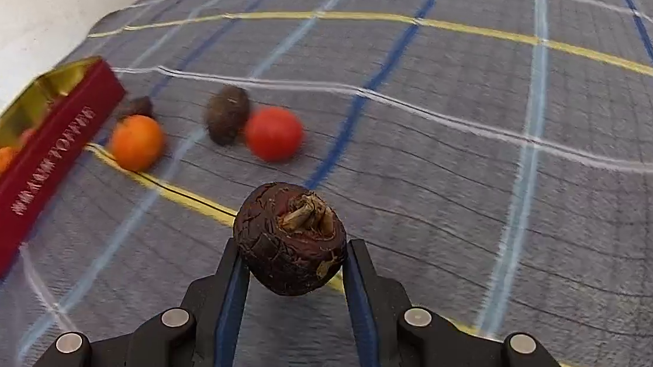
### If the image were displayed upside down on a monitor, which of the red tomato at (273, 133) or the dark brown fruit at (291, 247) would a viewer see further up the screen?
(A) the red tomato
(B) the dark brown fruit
B

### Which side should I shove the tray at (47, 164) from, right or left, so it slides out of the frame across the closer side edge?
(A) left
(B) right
B

